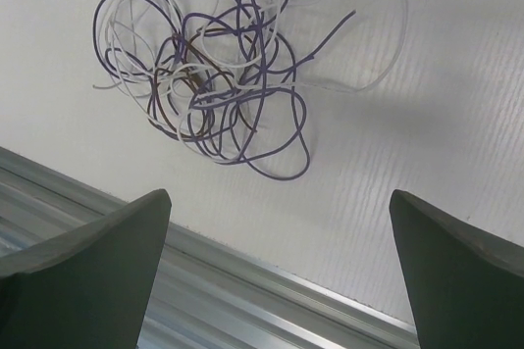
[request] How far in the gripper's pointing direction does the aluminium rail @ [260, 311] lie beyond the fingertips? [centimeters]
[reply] 1.8cm.
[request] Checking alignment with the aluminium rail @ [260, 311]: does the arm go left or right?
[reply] Left.
